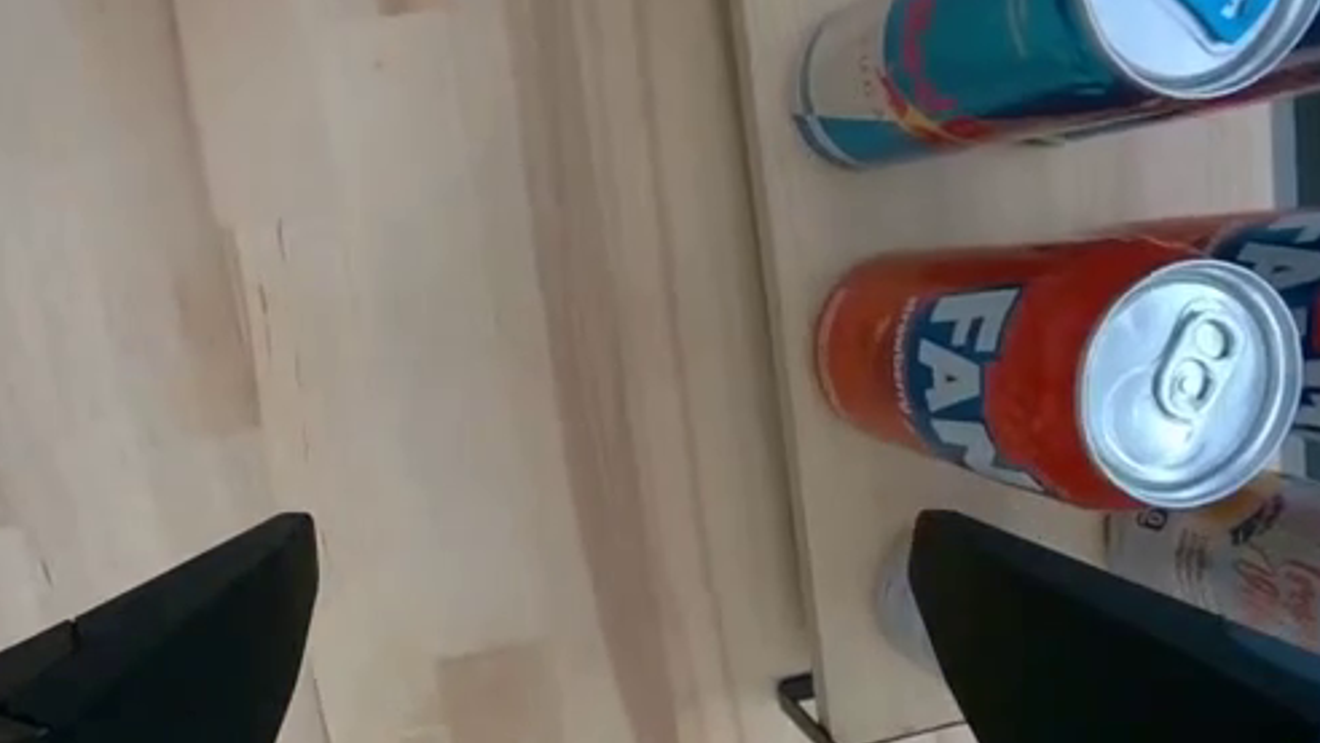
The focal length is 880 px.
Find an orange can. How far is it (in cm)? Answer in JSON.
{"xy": [1077, 366], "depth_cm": 18.5}
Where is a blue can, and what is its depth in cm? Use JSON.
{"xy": [1095, 12], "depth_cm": 16.2}
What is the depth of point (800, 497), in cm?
31.5
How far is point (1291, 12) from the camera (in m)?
0.165
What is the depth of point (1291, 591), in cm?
25.7
